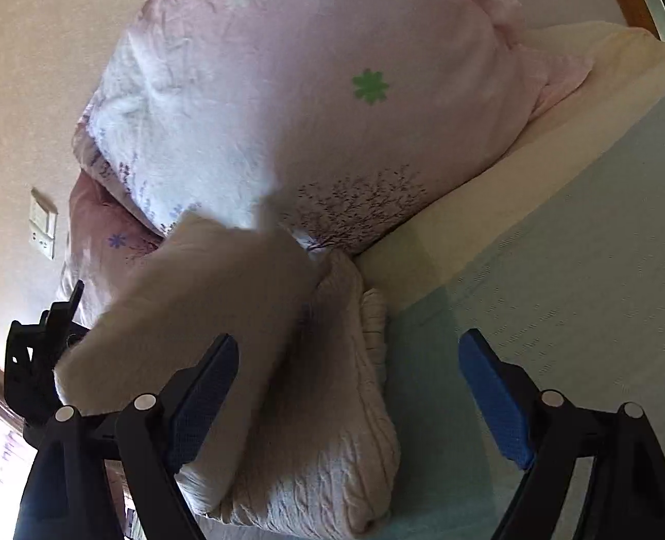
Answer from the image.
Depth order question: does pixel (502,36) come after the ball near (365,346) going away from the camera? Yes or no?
The camera can't see the ball from here.
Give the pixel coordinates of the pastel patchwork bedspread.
(608,249)
